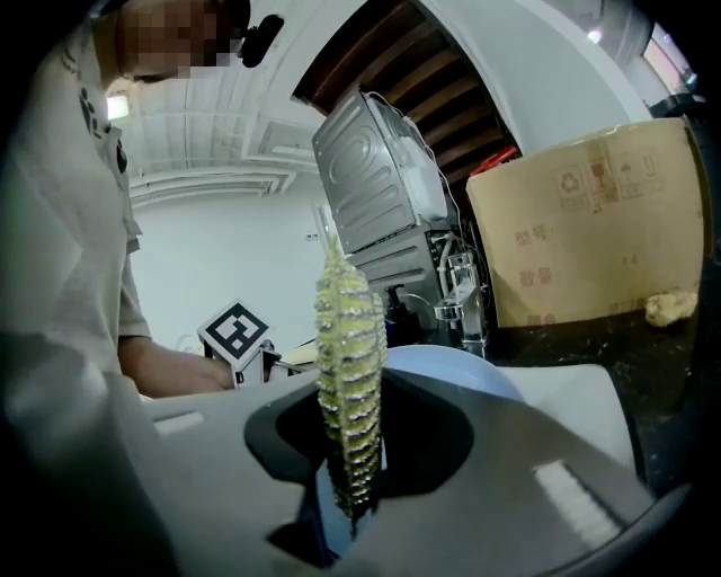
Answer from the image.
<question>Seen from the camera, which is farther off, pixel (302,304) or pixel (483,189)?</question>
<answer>Pixel (302,304).</answer>
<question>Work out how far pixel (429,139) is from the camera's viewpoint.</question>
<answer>About 1.31 meters.</answer>
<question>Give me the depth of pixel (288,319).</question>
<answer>About 2.09 meters.</answer>
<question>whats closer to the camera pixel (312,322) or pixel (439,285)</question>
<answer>Pixel (439,285).</answer>
